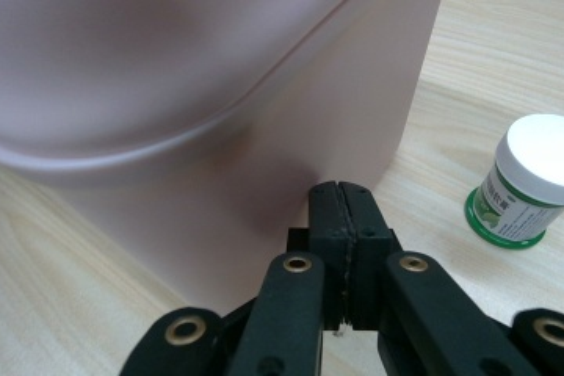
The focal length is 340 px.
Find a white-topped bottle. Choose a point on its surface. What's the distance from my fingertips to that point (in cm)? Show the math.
Where the fingertips would meet: at (333, 207), depth ≈ 11.2 cm
White-topped bottle: at (556, 162), depth ≈ 13.2 cm
Forward = object depth − fingertip depth = 13.2 − 11.2 = 2.0 cm
Right of the fingertips ≈ 8.9 cm
Down from the fingertips ≈ -1.6 cm
Distance = √(forward² + right² + down²) = √(2.0² + 8.9² + (-1.6)²) = 9.3 cm
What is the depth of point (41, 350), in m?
0.15
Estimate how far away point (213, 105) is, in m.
0.06
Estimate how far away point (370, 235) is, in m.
0.08
